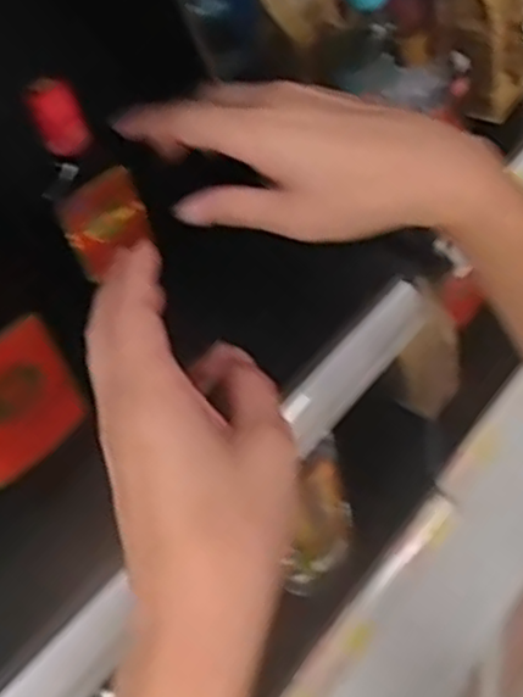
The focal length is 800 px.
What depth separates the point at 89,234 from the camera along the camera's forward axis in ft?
1.733

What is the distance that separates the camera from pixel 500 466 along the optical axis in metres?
0.762

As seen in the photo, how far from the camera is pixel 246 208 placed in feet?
1.236

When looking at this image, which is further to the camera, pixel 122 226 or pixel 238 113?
pixel 122 226

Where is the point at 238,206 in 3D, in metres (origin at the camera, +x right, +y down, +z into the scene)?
(-0.011, -0.068, 0.379)

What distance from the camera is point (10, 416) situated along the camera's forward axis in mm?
423

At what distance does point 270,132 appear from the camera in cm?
34.5

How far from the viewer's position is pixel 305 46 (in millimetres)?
562

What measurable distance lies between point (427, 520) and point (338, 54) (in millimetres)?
422

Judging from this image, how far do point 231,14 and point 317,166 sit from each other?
1.030 ft

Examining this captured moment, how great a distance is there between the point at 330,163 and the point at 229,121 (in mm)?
52

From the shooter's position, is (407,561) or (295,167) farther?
(407,561)

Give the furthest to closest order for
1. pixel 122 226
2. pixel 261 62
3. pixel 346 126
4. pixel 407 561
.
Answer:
pixel 407 561 → pixel 261 62 → pixel 122 226 → pixel 346 126

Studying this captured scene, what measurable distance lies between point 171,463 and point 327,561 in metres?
0.415

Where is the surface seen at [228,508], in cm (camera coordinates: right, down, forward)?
(-1.1, 5.4, 29.3)

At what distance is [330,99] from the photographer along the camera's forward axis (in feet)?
1.164

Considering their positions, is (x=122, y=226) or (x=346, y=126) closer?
(x=346, y=126)

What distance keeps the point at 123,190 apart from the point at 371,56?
0.193m

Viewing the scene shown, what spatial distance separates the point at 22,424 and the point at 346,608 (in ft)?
1.305

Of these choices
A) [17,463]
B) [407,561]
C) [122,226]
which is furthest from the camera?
[407,561]

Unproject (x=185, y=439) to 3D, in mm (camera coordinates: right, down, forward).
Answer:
(-26, 31, 297)

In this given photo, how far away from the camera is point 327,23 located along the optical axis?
0.585 m

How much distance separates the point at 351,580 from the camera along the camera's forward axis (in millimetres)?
724
